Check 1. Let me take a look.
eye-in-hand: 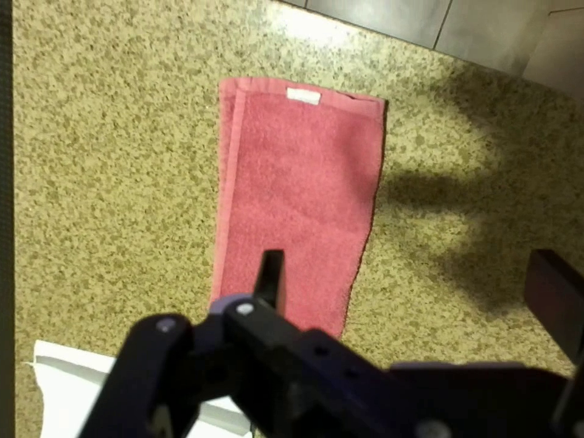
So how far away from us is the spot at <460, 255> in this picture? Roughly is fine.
~41cm
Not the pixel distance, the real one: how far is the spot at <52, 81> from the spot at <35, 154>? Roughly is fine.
~8cm
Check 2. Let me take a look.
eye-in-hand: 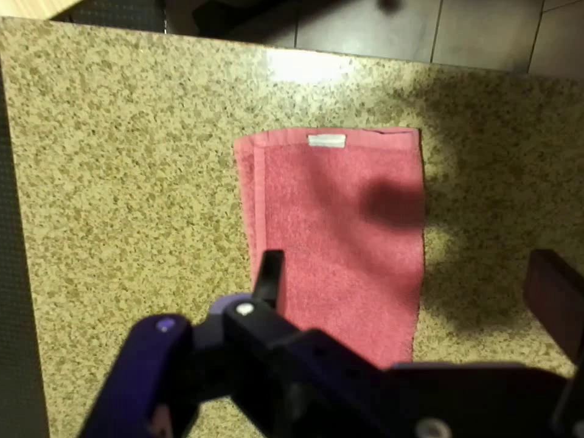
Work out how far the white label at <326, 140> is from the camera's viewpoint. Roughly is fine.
~35cm
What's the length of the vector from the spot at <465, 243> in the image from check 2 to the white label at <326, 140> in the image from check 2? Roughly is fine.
~14cm
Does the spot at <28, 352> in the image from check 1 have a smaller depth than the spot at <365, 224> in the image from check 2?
no
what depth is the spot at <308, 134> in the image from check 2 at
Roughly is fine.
~35cm
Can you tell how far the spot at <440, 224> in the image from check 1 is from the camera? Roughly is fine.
~41cm
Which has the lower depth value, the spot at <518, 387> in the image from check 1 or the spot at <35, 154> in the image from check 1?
the spot at <518, 387> in the image from check 1
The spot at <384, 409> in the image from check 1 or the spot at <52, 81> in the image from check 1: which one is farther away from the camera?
the spot at <52, 81> in the image from check 1
